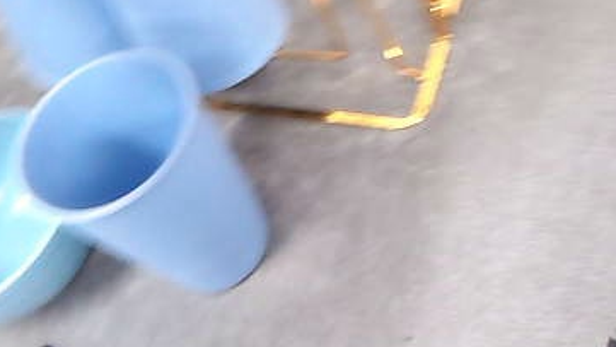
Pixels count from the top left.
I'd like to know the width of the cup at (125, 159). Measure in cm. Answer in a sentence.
A grasp on the cup at (125, 159) requires a jaw opening of about 7.4 centimetres.
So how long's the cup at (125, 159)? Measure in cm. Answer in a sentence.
The actual length of the cup at (125, 159) is close to 11.3 centimetres.
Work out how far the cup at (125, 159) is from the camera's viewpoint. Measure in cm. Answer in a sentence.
From the lens, the cup at (125, 159) is about 36.9 centimetres away.
